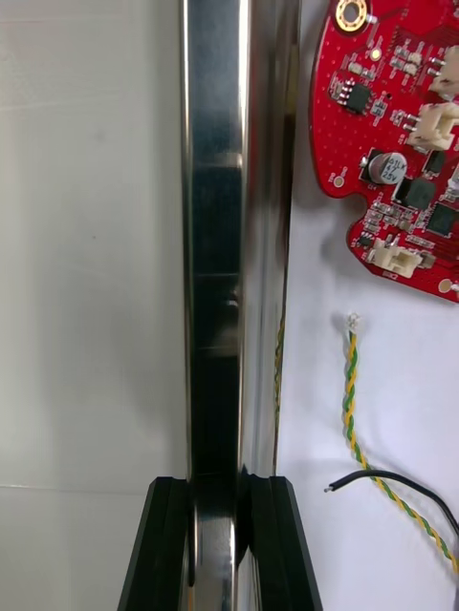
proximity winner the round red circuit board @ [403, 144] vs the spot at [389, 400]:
The round red circuit board @ [403, 144].
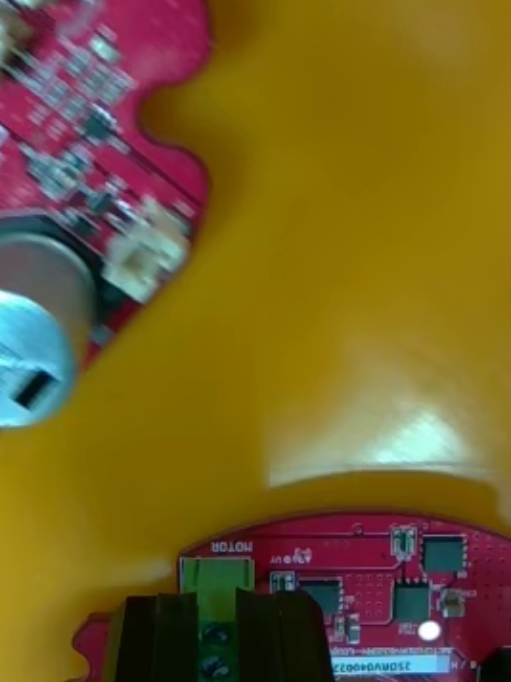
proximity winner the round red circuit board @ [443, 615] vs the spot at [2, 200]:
The spot at [2, 200].
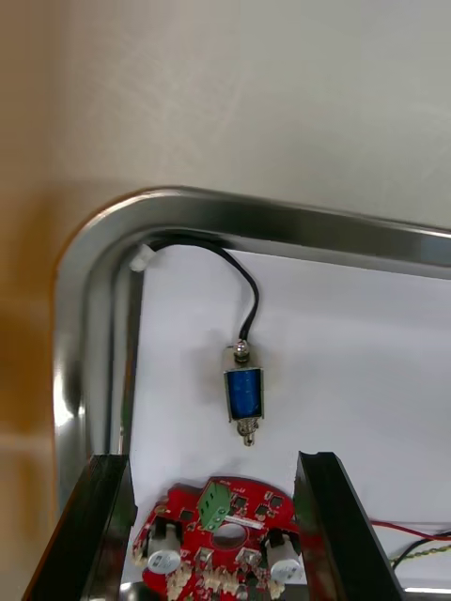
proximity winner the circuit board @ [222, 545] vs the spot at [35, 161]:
The spot at [35, 161].
